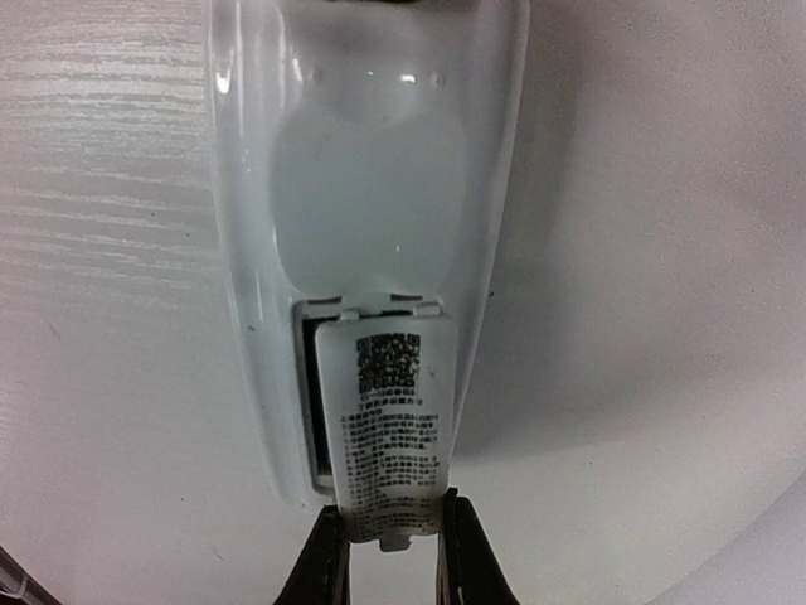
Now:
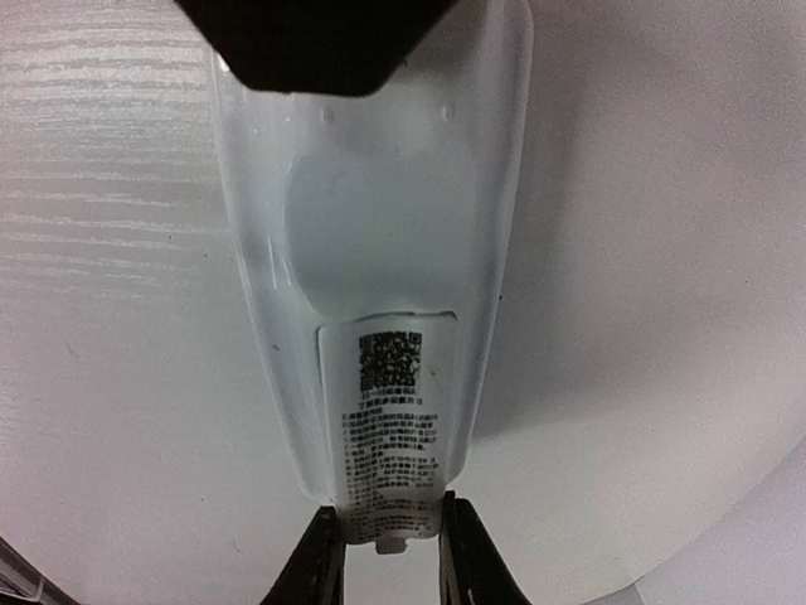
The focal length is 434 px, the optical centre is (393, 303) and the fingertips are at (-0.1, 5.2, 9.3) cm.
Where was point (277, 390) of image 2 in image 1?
[251, 376]
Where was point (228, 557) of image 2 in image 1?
[210, 563]
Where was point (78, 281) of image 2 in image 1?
[63, 257]
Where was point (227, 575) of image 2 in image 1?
[210, 582]
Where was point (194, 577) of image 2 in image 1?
[178, 584]
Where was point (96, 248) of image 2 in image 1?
[81, 224]
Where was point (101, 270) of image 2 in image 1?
[86, 247]
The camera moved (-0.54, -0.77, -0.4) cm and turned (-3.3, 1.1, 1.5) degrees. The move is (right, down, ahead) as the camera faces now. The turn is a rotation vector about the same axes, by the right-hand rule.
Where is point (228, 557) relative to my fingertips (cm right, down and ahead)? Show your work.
Same point in image 1: (210, 563)
Lens distortion: too large to triangulate
Depth ~ 17.6 cm
Right of the camera ~ -8.1 cm
Down from the camera ~ 12.4 cm
Offset = (right, down, depth) - fingertips = (-8.1, 12.4, 17.6) - (-0.1, 5.2, 9.3) = (-8.0, 7.2, 8.3) cm
Would the fingertips close on that exact spot? no
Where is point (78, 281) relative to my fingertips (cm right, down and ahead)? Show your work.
Same point in image 1: (63, 257)
Lens distortion: too large to triangulate
Depth ~ 8.1 cm
Right of the camera ~ -7.2 cm
Down from the camera ~ -0.5 cm
Offset = (right, down, depth) - fingertips = (-7.2, -0.5, 8.1) - (-0.1, 5.2, 9.3) = (-7.1, -5.7, -1.2) cm
Would the fingertips close on that exact spot? no
